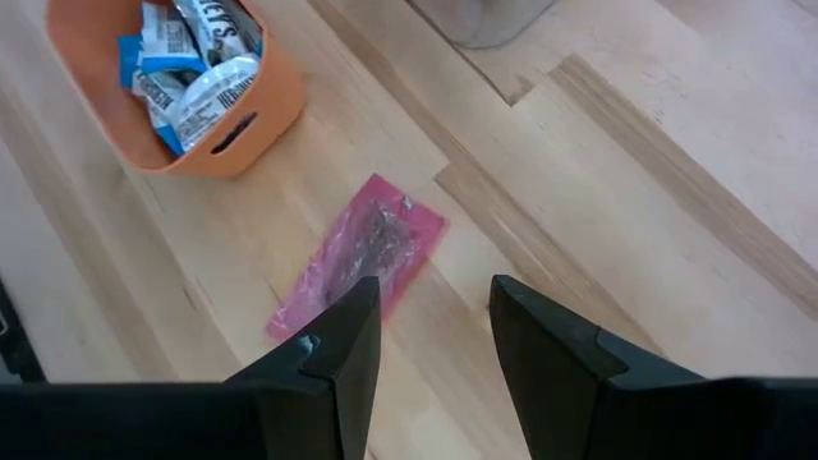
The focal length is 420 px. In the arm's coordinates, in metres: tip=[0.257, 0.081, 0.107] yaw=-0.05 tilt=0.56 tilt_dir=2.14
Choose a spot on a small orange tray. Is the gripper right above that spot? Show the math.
Small orange tray: pixel (86, 21)
Where the gripper would land: (502, 281)
Gap right in the picture ≈ -0.249 m
Gap up in the picture ≈ 0.162 m
Picture right, in the arm's axes = (cos(yaw), sin(yaw)) = (cos(-0.05), sin(-0.05)) = (0.999, -0.050)
Picture up, in the arm's axes = (-sin(yaw), cos(yaw)) = (0.050, 0.999)
Move = gap right * picture right + gap up * picture up = -0.249 * (0.999, -0.050) + 0.162 * (0.050, 0.999) = (-0.241, 0.174) m
New position = tip + move = (0.257, 0.081) + (-0.241, 0.174) = (0.016, 0.255) m
Distance to move = sqrt((-0.241)^2 + 0.174^2) = 0.297 m
Lined up (within 0.02 m)? 0.297 >= 0.02, so no
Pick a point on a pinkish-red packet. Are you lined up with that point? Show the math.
Pinkish-red packet: pixel (381, 238)
Where the gripper would land: (502, 281)
Gap right in the picture ≈ -0.065 m
Gap up in the picture ≈ 0.024 m
Picture right, in the arm's axes = (cos(yaw), sin(yaw)) = (cos(-0.05), sin(-0.05)) = (0.999, -0.050)
Picture up, in the arm's axes = (-sin(yaw), cos(yaw)) = (0.050, 0.999)
Move = gap right * picture right + gap up * picture up = -0.065 * (0.999, -0.050) + 0.024 * (0.050, 0.999) = (-0.064, 0.027) m
New position = tip + move = (0.257, 0.081) + (-0.064, 0.027) = (0.193, 0.108) m
Distance to move = sqrt((-0.064)^2 + 0.027^2) = 0.069 m
Lined up (within 0.02 m)? 0.069 >= 0.02, so no
